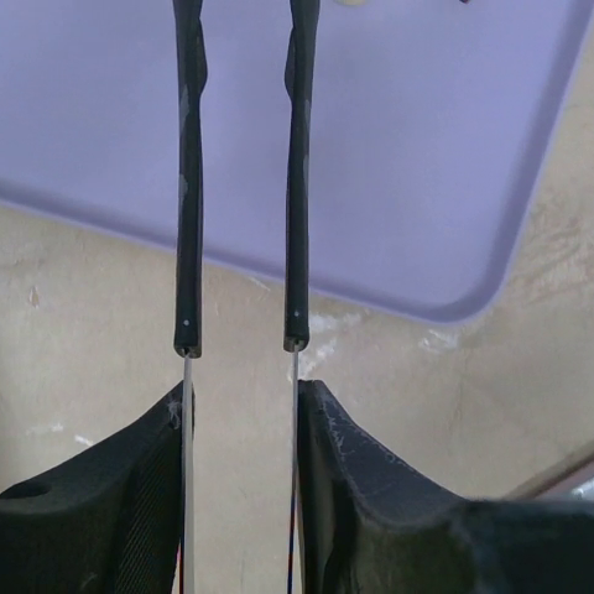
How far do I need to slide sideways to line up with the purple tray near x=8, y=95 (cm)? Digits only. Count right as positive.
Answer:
-11.0
